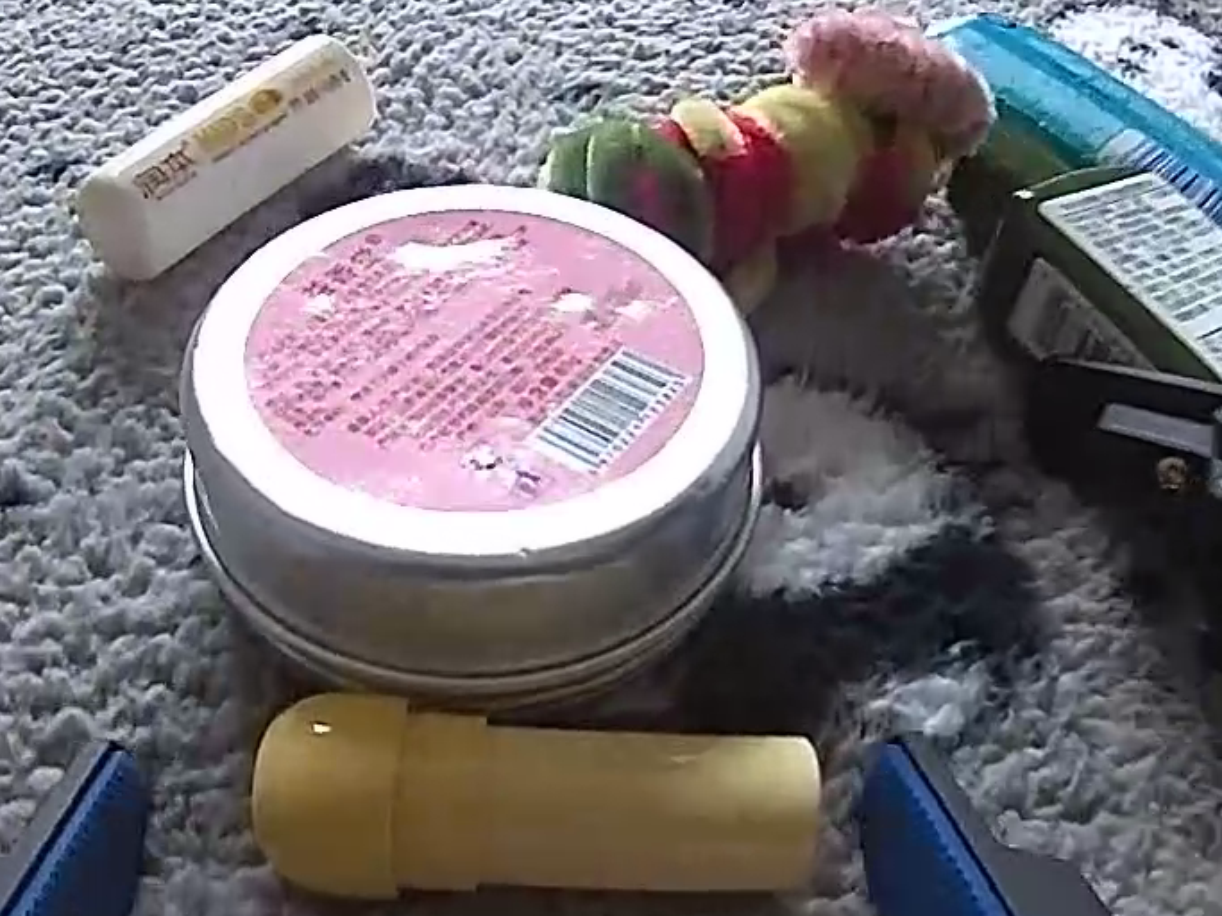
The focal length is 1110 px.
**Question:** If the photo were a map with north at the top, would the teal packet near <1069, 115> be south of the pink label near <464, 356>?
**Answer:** no

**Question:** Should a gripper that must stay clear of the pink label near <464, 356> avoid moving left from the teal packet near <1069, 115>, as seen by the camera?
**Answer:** yes

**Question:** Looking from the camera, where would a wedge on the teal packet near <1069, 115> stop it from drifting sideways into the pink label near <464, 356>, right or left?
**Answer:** left

